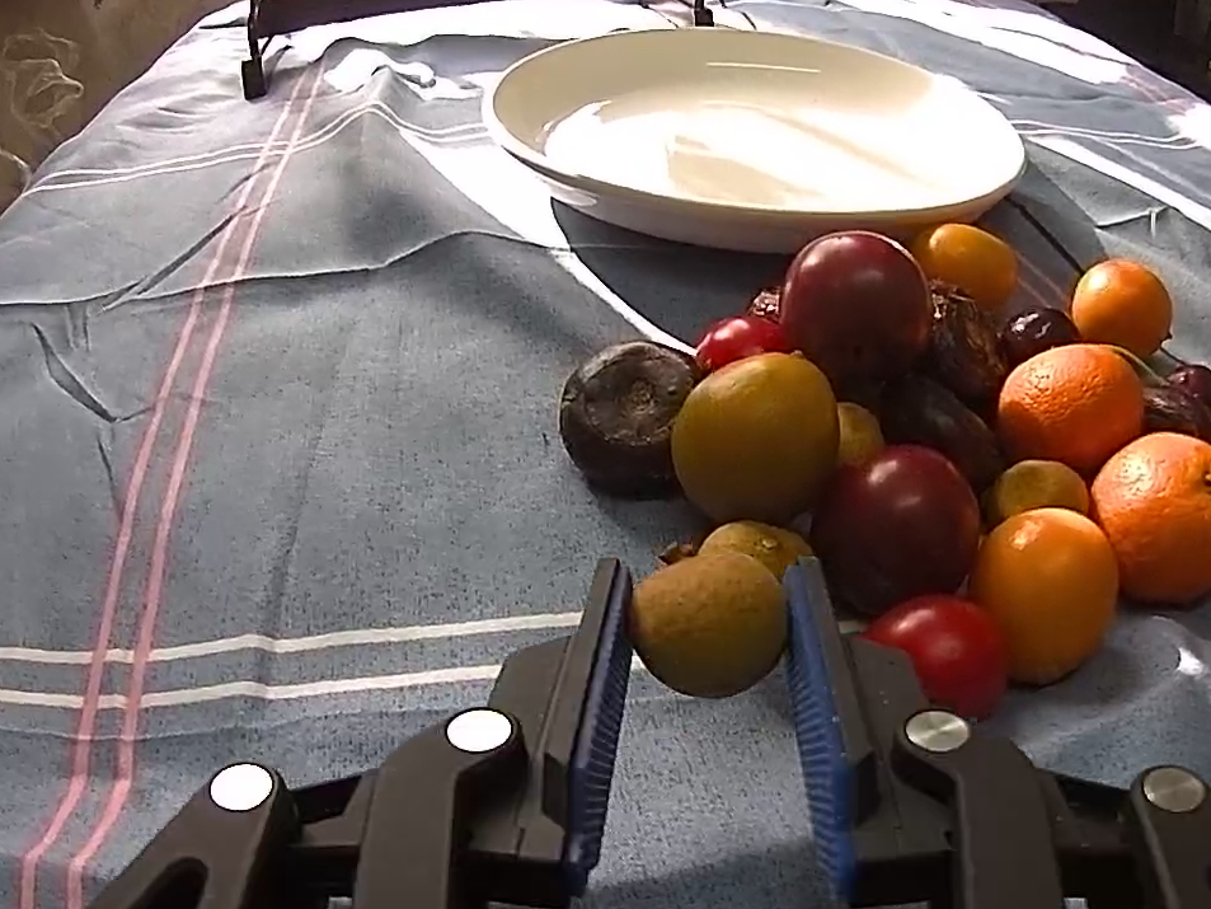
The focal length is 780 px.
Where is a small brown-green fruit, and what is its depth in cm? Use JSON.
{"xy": [710, 623], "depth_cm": 10.9}
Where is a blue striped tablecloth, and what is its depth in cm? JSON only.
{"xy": [206, 385], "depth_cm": 22.2}
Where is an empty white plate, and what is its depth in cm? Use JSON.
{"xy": [752, 153], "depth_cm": 36.9}
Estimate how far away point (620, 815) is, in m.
0.128
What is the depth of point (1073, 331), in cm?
23.3
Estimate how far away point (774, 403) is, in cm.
17.2
